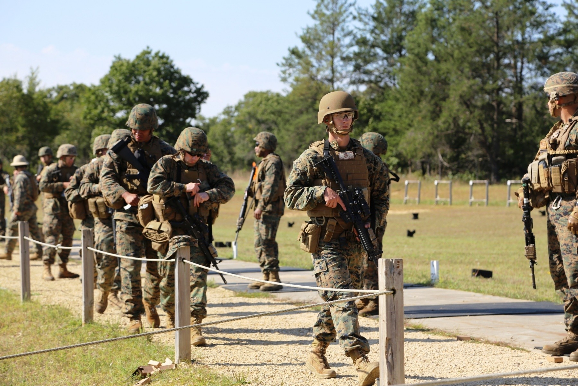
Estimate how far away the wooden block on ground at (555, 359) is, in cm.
1198.4
